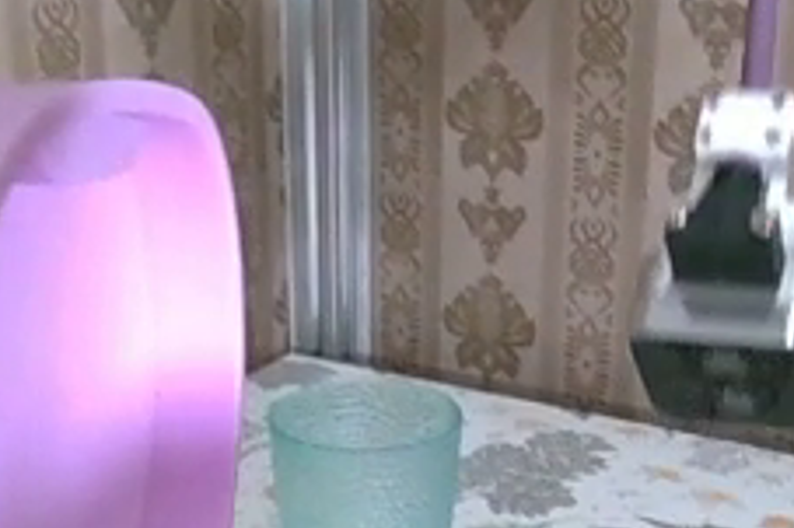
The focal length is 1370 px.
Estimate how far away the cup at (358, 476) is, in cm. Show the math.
Real size: about 6.9 cm
Endpoints: (278, 487), (455, 463)
Apparent size = sqrt((455 - 278)^2 + (487 - 463)^2) = 179 px
Distance = focal length * real size / apparent size = 1370 * 6.9 / 179 = 52.8 cm
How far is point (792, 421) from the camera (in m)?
0.309
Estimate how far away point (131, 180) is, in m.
0.088
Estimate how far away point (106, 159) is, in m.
0.080
